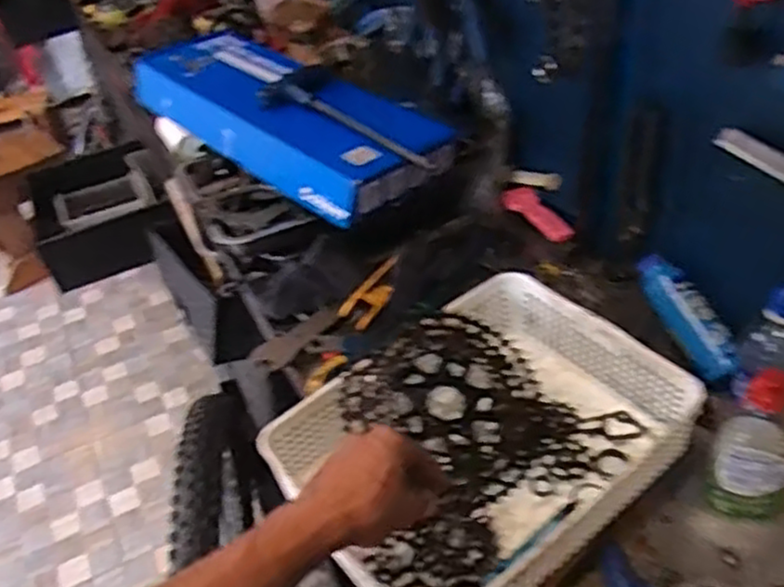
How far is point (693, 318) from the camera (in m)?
0.781
